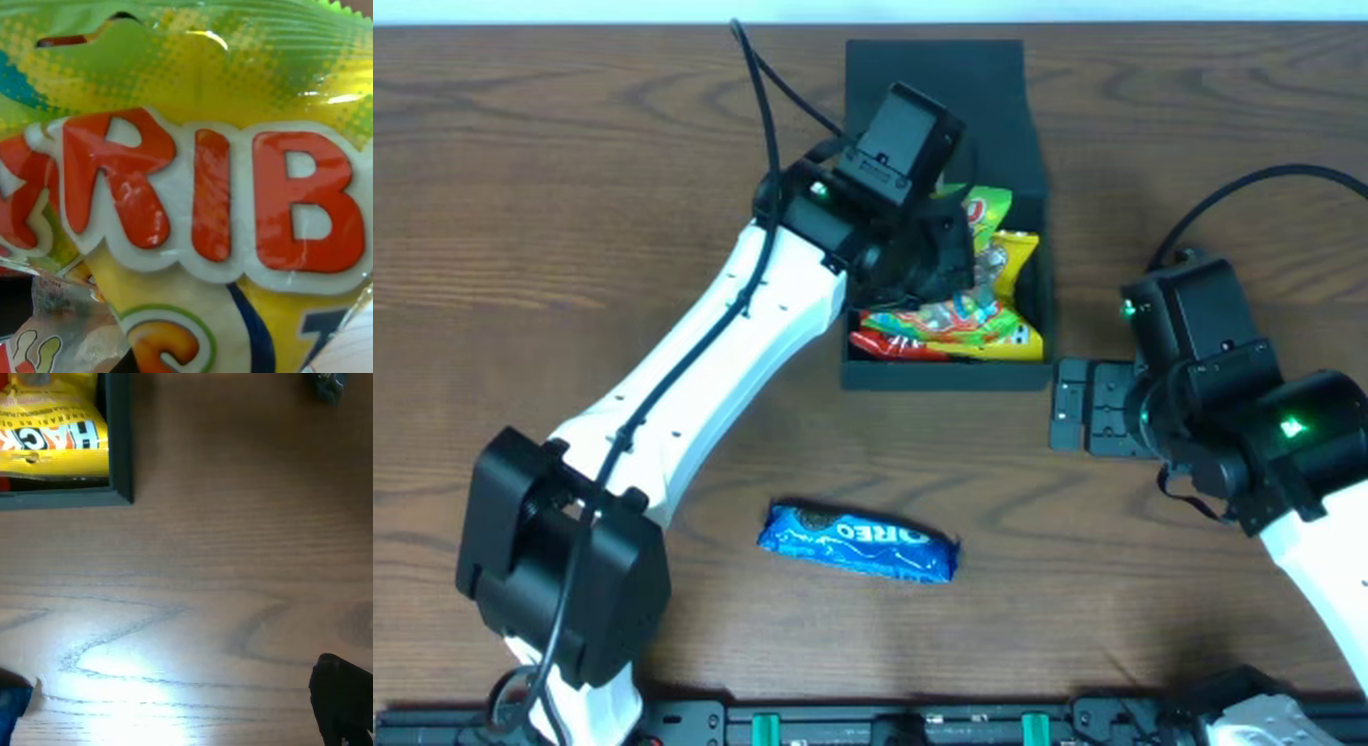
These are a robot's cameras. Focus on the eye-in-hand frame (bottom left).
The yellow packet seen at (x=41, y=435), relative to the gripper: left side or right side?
left
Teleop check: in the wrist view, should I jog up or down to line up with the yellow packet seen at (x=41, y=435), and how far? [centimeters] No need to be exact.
up: 5
